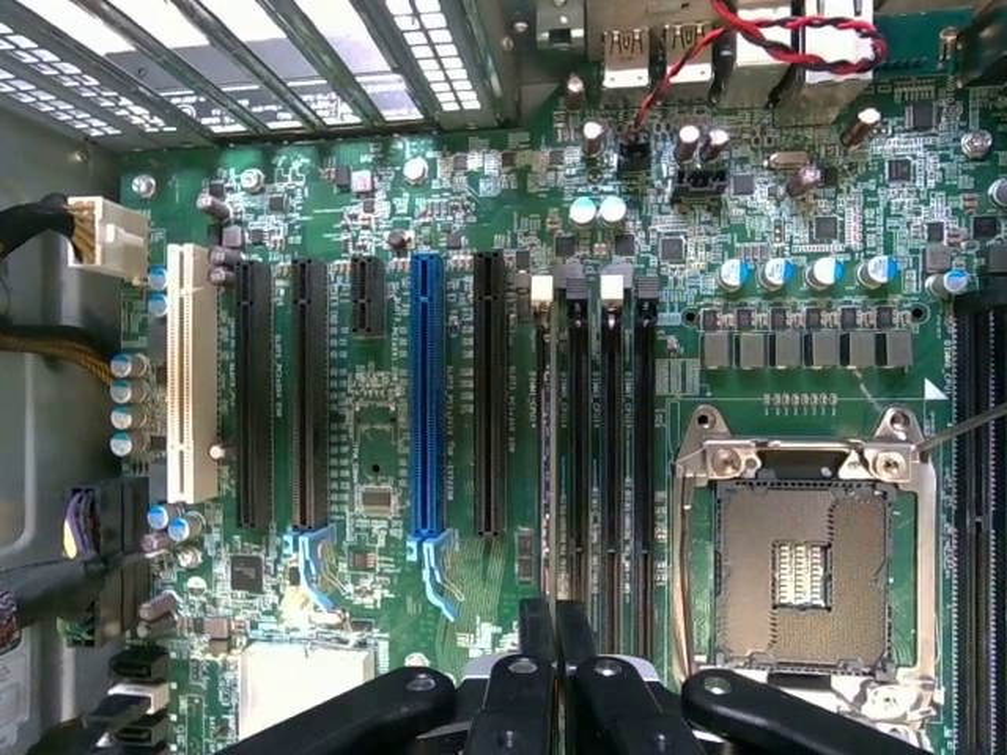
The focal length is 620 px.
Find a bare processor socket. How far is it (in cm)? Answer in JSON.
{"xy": [803, 568], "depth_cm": 18.9}
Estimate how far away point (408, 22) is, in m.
0.145
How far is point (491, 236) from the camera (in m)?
0.204
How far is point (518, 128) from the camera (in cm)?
20.3
